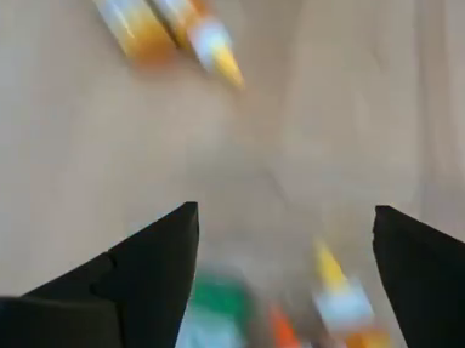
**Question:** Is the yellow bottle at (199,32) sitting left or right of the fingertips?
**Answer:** left

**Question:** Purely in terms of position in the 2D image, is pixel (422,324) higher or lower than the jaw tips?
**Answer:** lower

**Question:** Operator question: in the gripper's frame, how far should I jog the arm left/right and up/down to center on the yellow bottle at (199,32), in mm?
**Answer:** 45 to the left, 41 up

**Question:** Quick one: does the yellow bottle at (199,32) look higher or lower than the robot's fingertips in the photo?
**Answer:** higher

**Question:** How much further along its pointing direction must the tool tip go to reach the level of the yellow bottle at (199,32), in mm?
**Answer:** 194

